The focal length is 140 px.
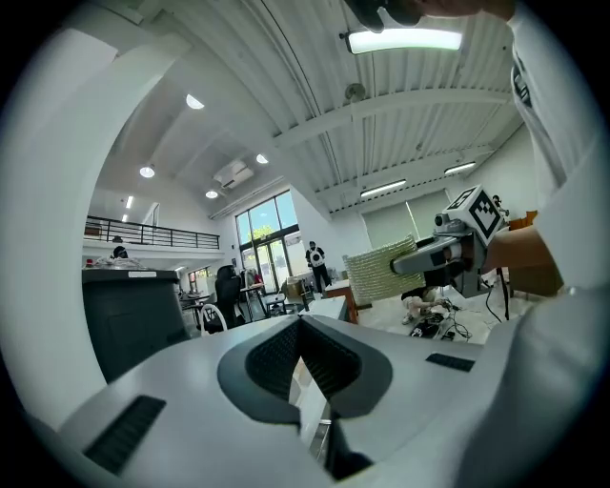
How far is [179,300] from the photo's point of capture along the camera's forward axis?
22.76 inches

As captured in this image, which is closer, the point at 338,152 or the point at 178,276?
the point at 178,276

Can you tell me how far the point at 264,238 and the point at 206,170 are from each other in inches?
137.57

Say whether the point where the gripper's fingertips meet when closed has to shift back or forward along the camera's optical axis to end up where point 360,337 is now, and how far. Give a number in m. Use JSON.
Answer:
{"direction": "back", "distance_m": 0.046}

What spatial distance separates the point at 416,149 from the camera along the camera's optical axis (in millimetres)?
2123

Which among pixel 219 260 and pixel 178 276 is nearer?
pixel 178 276

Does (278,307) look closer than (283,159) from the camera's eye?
No

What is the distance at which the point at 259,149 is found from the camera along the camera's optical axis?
1.442 m

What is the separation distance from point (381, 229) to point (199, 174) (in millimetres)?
6860

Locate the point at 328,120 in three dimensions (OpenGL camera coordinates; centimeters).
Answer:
(31.3, 139.5, -132.6)

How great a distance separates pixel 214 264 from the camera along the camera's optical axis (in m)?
5.902

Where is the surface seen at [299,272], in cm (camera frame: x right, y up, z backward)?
(-4.1, -108.7, -528.8)

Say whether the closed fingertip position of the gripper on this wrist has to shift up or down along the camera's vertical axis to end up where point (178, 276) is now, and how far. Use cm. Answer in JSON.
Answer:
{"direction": "down", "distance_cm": 10.5}

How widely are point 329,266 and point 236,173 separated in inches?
180.63

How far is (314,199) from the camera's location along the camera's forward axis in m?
3.198

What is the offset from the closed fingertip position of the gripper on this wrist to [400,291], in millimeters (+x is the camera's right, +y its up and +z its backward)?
(152, -24, -87)

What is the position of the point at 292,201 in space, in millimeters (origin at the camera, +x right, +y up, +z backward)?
(-342, 1633, -5508)

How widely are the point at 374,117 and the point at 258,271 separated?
232.53 inches

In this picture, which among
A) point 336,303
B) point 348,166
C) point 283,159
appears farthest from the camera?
point 348,166

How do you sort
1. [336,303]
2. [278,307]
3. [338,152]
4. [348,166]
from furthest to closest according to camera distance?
1. [278,307]
2. [348,166]
3. [338,152]
4. [336,303]

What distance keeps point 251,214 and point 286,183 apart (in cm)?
208.3

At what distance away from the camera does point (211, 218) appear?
605.1 centimetres

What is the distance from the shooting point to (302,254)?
5.336 meters

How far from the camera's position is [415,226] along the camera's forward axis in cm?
409.9

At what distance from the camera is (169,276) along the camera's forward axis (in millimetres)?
481

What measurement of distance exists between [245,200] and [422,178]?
6.612m

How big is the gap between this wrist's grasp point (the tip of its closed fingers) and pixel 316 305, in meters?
1.440
